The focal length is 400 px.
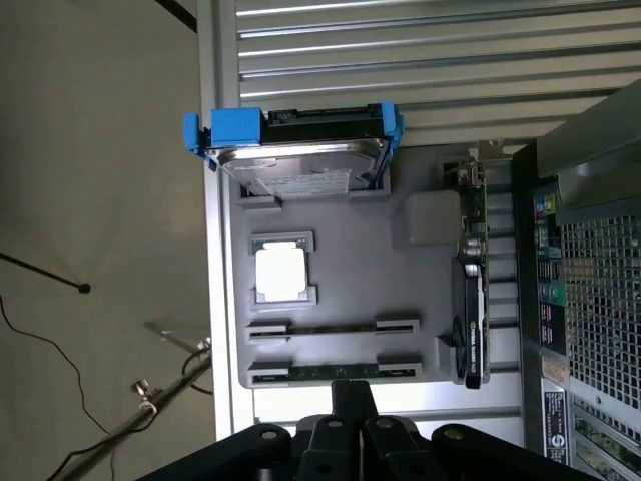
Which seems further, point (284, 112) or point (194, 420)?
point (194, 420)

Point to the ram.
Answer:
(334, 373)

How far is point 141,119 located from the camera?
1.278 meters

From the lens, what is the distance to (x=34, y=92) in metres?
1.310

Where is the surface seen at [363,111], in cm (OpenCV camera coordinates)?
(2.2, -6.9, 20.3)

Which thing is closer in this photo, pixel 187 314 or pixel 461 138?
pixel 461 138

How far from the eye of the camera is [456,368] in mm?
308

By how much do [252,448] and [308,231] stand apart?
25.7 cm

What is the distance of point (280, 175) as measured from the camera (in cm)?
25.5

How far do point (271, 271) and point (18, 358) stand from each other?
1.381m

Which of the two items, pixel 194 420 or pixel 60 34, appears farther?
pixel 60 34

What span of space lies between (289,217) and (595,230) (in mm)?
230

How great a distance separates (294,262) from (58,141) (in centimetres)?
132.7

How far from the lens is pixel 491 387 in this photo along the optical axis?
0.344m

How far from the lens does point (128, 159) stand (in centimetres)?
127.6

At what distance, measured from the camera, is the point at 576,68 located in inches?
13.72

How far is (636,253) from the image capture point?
0.714 ft

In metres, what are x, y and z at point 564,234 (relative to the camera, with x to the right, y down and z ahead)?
(0.181, -0.008, 0.289)
